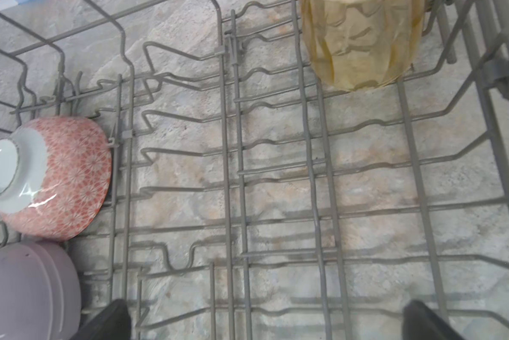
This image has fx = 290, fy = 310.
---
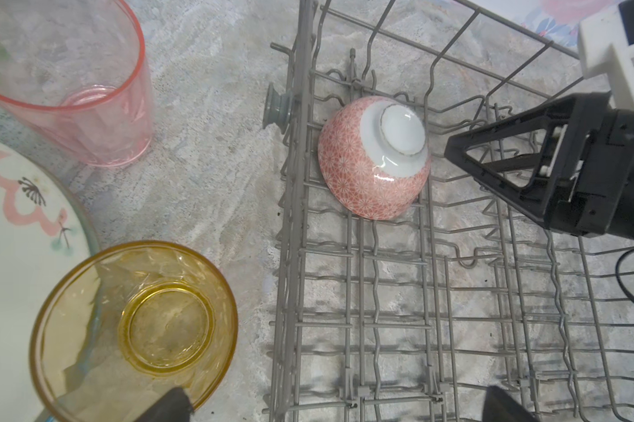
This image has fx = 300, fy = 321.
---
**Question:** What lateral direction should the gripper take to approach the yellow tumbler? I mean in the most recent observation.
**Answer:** Left.

